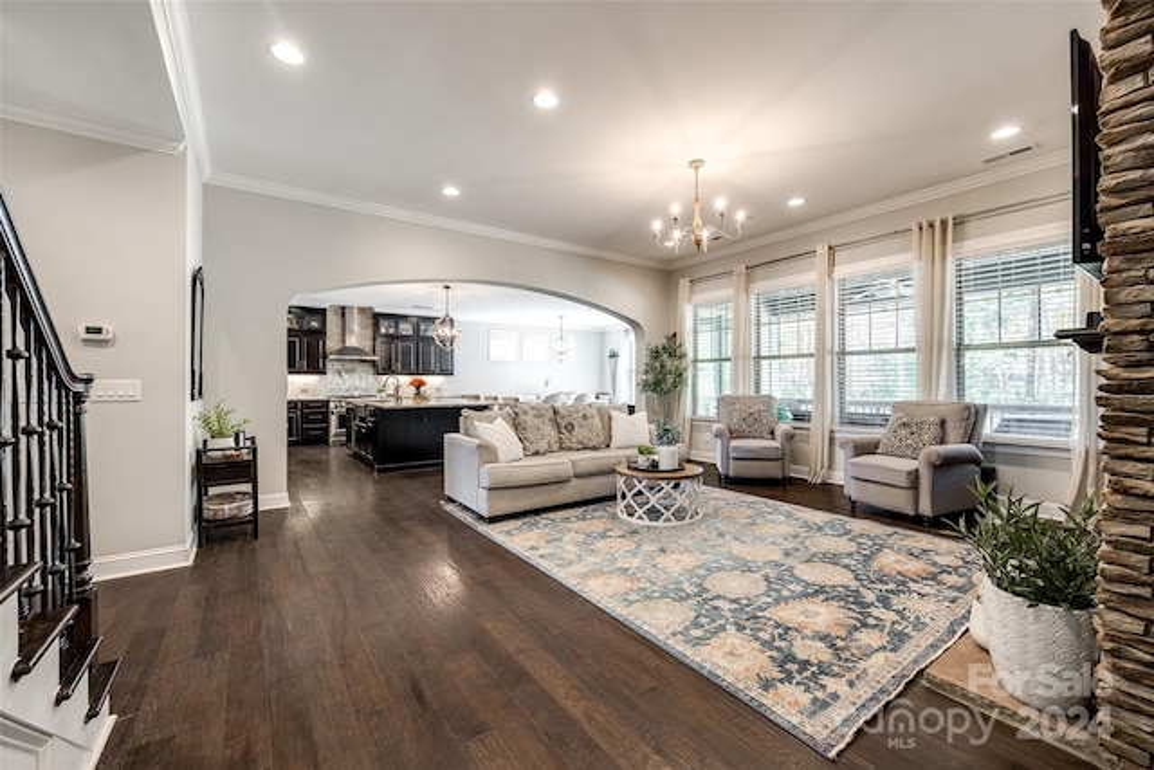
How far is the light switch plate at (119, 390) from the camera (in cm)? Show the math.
Endpoints: (90, 390), (141, 390)
Actual size: about 31.5 cm
Apparent size = 141 - 90 = 51 px
Focal length: about 490 px
Depth = focal length * actual size / apparent size = 490 * 31.5 / 51 = 302.6 cm
